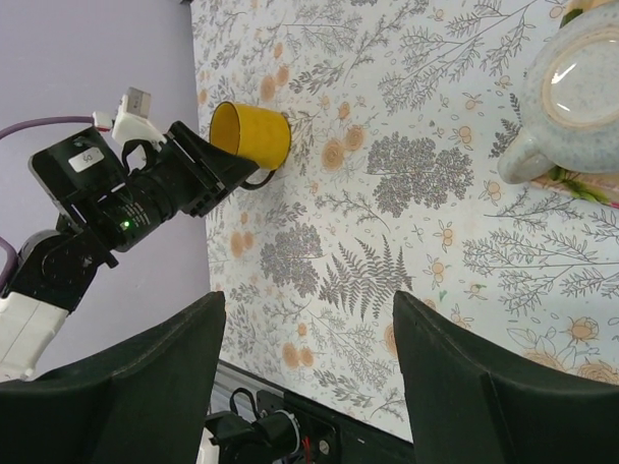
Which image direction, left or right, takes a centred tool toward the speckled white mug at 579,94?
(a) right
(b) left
a
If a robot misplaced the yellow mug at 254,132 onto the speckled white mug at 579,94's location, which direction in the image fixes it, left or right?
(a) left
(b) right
a
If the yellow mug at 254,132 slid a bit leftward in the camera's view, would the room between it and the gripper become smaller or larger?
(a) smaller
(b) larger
b
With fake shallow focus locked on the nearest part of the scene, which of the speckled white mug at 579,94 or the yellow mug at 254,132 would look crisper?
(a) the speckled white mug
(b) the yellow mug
a
